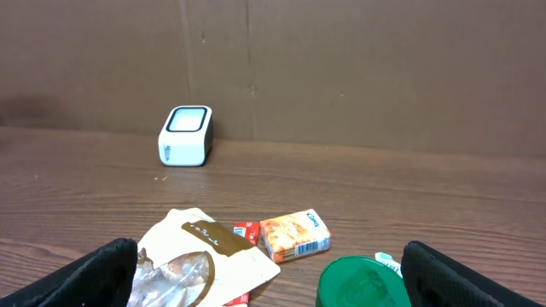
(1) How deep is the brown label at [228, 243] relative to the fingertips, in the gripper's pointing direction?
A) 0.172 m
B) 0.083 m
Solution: A) 0.172 m
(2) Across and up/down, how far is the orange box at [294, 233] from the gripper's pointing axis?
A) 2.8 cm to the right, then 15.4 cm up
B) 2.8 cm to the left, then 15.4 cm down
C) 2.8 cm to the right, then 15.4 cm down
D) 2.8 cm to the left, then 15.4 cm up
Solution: C) 2.8 cm to the right, then 15.4 cm down
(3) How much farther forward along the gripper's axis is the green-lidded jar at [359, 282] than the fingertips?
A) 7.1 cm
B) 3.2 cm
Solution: A) 7.1 cm
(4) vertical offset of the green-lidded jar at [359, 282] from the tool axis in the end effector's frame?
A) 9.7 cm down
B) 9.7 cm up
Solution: A) 9.7 cm down
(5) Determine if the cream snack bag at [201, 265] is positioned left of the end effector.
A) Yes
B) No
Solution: A) Yes
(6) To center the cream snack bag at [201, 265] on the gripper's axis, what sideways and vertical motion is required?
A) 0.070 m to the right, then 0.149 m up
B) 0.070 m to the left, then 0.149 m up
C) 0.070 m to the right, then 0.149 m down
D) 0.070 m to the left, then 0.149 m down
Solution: D) 0.070 m to the left, then 0.149 m down
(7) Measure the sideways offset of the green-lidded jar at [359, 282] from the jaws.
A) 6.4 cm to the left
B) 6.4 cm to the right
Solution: B) 6.4 cm to the right
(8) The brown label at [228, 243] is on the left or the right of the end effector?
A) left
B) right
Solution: A) left
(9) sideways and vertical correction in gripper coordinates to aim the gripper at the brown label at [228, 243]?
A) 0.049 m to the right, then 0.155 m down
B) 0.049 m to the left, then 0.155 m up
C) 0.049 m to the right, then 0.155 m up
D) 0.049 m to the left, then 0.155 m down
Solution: D) 0.049 m to the left, then 0.155 m down
